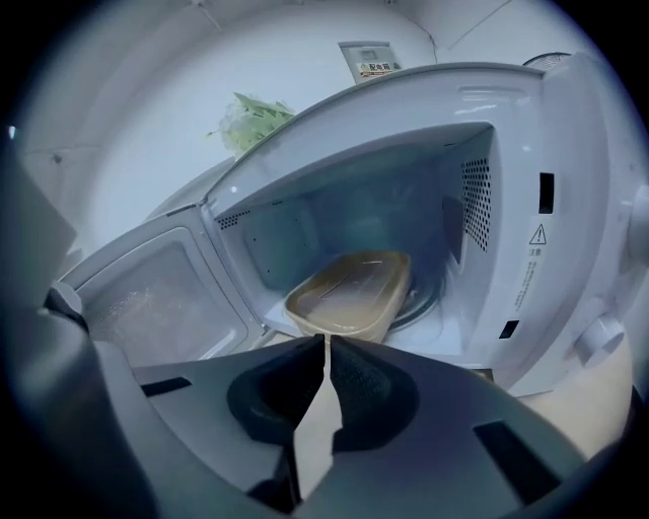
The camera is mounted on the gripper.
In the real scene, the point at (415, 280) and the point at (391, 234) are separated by 13.9 centimeters, point to point.
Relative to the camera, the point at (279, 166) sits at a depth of 10.1 centimeters.
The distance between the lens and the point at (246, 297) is 23.0 centimeters.
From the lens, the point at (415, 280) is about 22.9 centimeters away.
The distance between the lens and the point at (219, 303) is 19.9 centimeters.
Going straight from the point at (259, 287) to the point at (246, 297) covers 2.6 centimeters.
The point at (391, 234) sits 33.2 centimeters from the camera.
